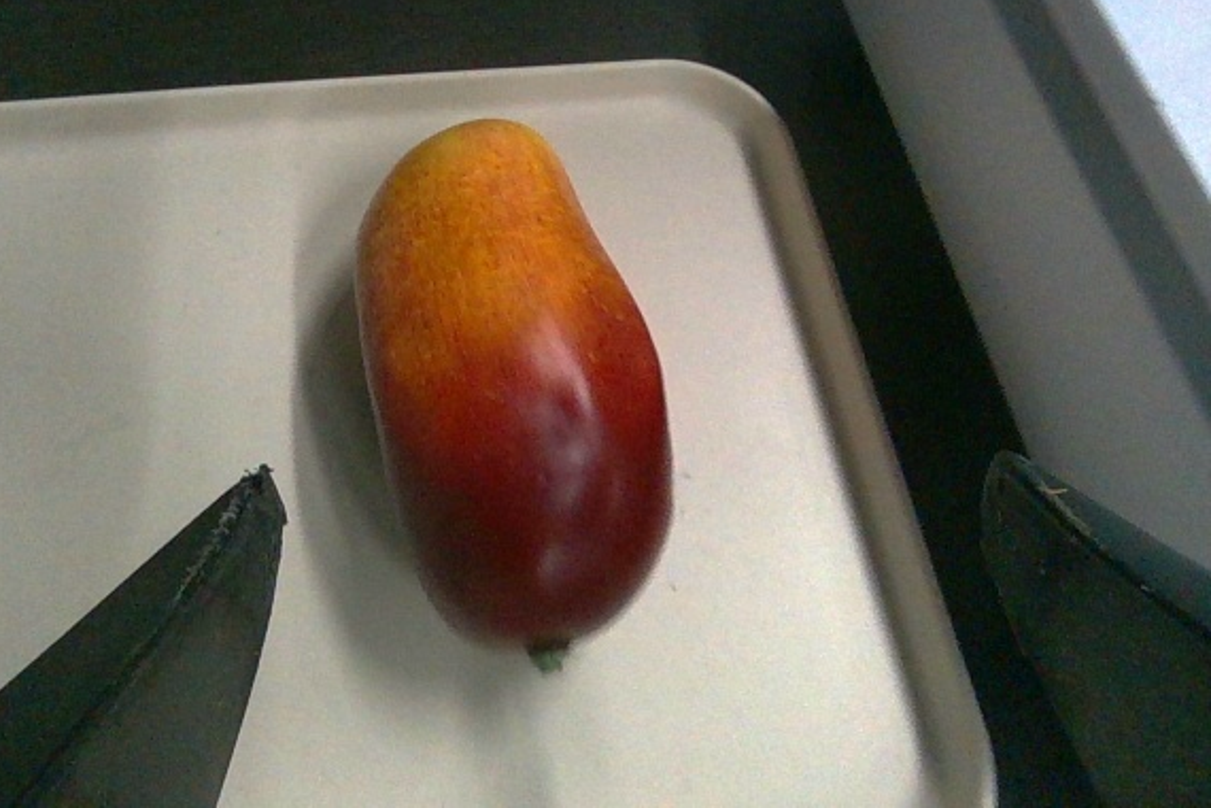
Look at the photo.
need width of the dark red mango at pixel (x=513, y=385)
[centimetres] 5.6cm
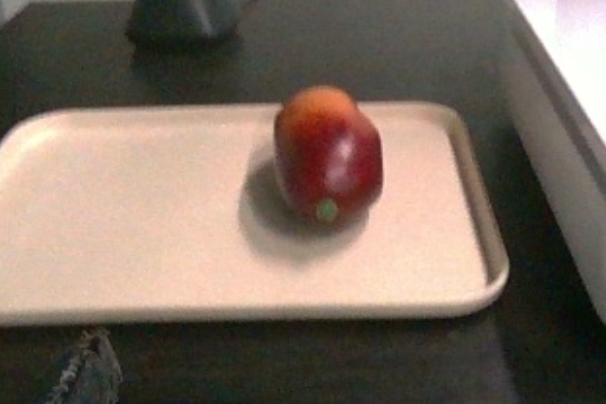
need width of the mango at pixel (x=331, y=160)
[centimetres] 5.6cm
